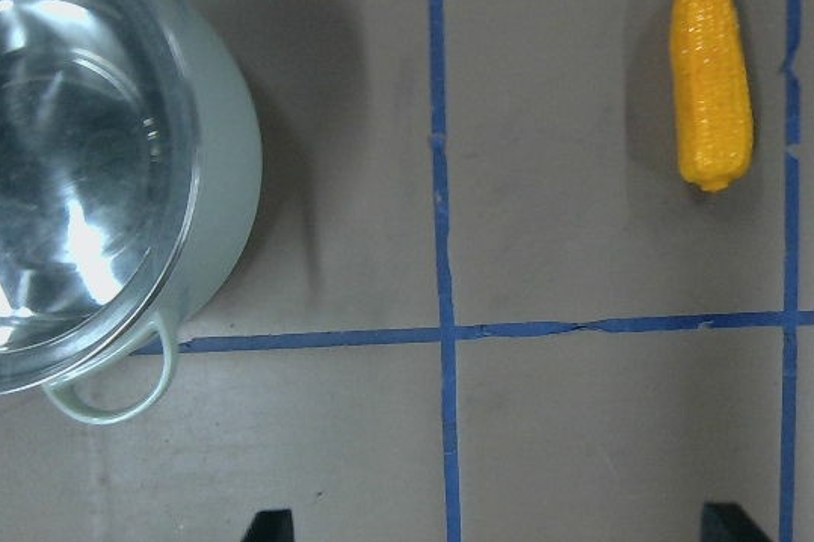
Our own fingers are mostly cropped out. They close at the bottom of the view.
<question>Vertically, in the gripper's view, how far is the corn from the jaws' center line? Measure in mm.</question>
<answer>142 millimeters up in the tool frame.</answer>
<question>Which side of the fingers is the corn on, and how far over? Measure in mm.</question>
<answer>That's 153 millimeters right.</answer>
<question>gripper pushed 420 millimeters where it points... still short of the corn? Yes or no?</question>
<answer>No</answer>
